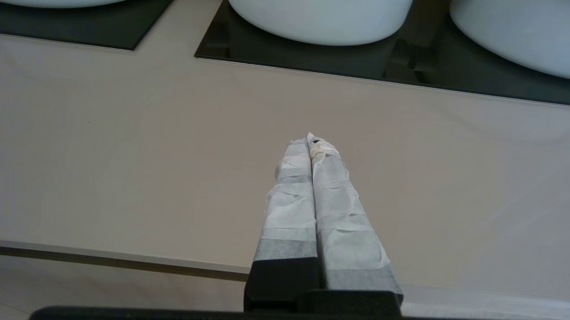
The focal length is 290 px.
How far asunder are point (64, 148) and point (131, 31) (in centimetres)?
21.2

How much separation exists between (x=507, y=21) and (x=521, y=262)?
33.5 centimetres

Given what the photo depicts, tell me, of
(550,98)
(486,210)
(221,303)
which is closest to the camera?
(221,303)

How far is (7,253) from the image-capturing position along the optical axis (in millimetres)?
219

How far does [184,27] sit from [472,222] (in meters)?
0.44

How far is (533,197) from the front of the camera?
0.29 meters

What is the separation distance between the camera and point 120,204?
24.9 cm

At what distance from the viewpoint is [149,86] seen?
34.2cm

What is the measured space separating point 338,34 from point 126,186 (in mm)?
325

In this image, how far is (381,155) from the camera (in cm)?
30.4

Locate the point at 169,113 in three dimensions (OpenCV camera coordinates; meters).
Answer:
(-0.131, -0.053, 0.318)

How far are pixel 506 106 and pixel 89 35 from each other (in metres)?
0.57

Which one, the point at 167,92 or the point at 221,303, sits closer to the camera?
the point at 221,303

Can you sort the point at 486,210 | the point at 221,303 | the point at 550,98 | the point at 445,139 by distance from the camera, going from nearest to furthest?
the point at 221,303
the point at 486,210
the point at 445,139
the point at 550,98

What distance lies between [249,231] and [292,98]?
0.574 ft

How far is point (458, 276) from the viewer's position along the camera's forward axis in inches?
9.18

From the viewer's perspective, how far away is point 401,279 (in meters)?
0.23

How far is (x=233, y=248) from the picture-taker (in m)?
0.23

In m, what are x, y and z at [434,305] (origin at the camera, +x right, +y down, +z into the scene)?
(0.113, 0.111, 0.219)

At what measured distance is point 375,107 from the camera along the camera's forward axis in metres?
0.35

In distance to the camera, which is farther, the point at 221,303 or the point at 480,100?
the point at 480,100

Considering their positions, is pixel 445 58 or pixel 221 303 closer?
pixel 221 303

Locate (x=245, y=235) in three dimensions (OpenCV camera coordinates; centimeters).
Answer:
(-3.5, 6.2, 24.1)
